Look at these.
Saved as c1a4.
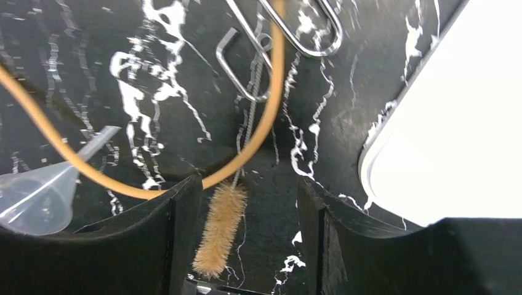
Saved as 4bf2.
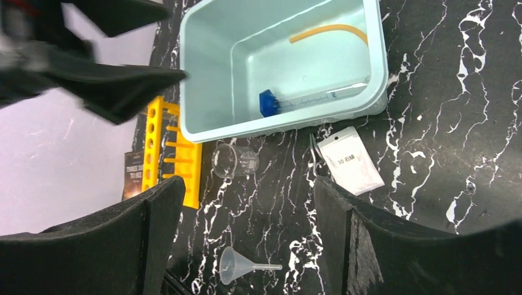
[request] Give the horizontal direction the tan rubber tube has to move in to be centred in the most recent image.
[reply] left
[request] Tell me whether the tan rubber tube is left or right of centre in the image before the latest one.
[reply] left
